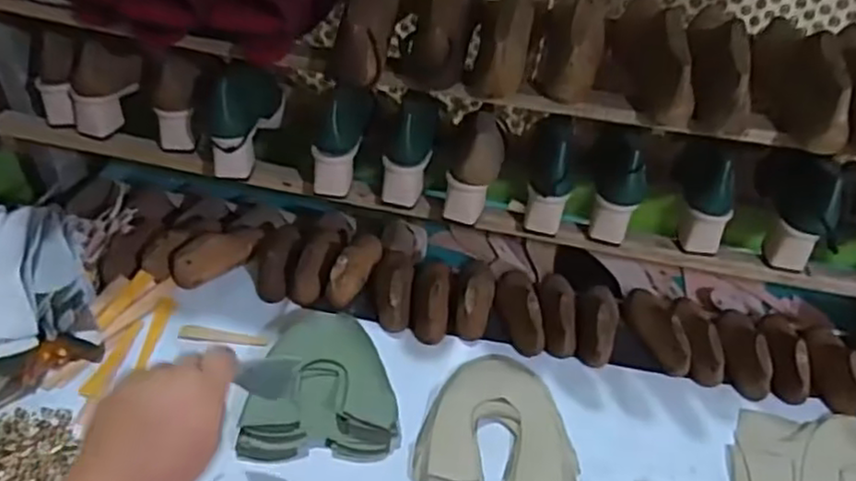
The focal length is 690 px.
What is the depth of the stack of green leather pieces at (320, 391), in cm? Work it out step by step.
Edge pixels: (238, 420), (398, 420)
Physical span ≈ 18.6 cm
Span in the image = 398 - 238 = 160 px
Distance = focal length * physical span / span in the image = 690 * 18.6 / 160 = 80.2 cm
